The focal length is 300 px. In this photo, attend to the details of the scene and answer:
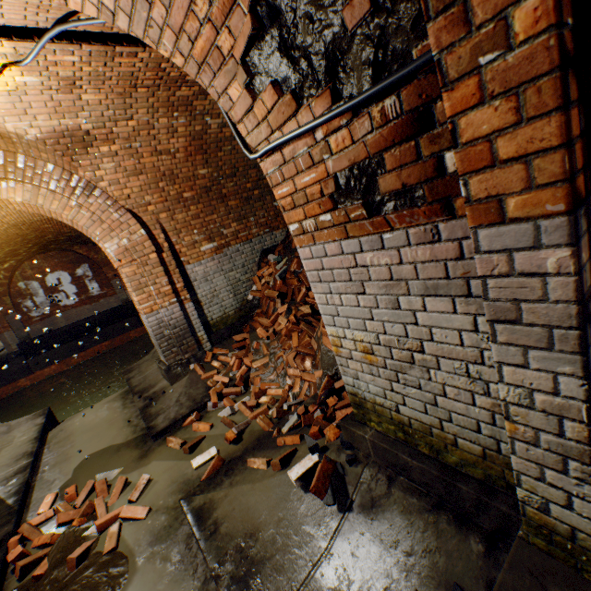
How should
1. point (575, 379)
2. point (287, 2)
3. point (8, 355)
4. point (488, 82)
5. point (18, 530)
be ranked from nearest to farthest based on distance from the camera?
point (488, 82) < point (575, 379) < point (287, 2) < point (18, 530) < point (8, 355)

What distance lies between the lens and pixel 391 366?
1972 mm

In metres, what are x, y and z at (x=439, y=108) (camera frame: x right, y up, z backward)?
(0.55, 0.72, -1.13)

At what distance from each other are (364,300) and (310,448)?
1.61 metres

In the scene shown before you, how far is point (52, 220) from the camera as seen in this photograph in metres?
9.72

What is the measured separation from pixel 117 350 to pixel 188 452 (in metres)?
15.0

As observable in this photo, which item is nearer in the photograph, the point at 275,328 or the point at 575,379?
the point at 575,379

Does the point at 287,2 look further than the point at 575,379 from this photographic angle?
Yes

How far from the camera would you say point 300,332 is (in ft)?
16.2

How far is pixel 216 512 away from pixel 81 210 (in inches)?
198

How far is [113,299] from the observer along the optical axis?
18.1 meters

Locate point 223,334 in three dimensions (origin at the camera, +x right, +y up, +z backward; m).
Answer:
(-1.61, -0.87, -6.57)

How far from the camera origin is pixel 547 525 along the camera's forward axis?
1.30m

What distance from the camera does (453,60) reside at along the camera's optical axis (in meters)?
0.86

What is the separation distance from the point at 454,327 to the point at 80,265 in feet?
67.6

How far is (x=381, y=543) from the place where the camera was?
199 cm

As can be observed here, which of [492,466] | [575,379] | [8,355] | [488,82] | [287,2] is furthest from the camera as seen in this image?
[8,355]

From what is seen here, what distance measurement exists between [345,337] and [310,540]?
158cm

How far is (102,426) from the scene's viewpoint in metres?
5.59

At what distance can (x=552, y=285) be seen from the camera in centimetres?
92

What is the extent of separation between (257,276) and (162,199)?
7.78ft

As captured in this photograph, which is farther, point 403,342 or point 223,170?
point 223,170

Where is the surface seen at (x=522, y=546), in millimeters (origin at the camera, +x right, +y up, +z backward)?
(1086, -1201, -1416)
